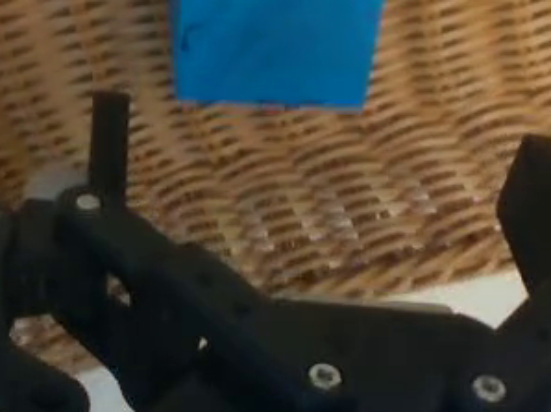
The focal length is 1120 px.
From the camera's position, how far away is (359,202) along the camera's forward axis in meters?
0.355

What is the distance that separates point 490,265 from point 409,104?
0.063 meters

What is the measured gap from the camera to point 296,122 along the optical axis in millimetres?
367

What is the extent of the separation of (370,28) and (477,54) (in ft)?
0.274

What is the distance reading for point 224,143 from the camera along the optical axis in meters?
0.368

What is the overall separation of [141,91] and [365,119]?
73mm

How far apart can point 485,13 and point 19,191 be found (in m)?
0.156

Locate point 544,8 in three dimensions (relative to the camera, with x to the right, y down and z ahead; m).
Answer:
(0.080, -0.058, 0.352)

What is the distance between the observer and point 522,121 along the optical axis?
0.366 m

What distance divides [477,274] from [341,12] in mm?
98

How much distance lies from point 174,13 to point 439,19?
93 millimetres

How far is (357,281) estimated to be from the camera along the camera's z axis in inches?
13.18

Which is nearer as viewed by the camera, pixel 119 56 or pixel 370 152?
pixel 119 56

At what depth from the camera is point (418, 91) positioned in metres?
0.367

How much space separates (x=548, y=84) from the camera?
369mm

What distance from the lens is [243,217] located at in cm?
35.6

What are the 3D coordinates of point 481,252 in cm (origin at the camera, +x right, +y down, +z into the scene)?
(6.0, 1.4, 33.7)

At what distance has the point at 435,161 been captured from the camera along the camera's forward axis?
36.1 cm

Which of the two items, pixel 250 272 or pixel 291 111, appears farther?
pixel 291 111

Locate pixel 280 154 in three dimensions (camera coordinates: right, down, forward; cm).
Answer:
(0.1, -1.7, 36.9)
